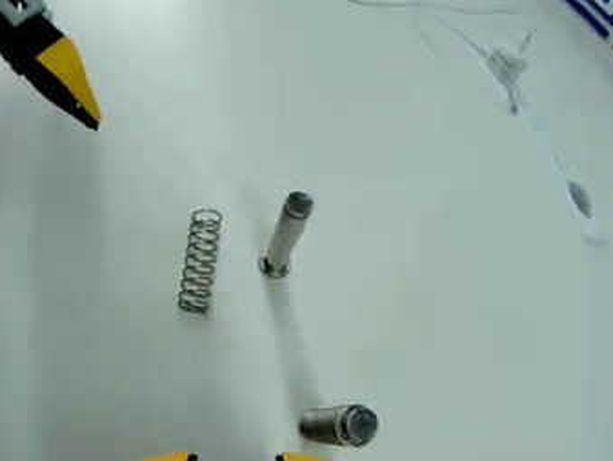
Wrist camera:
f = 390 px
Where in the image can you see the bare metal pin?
(286, 235)
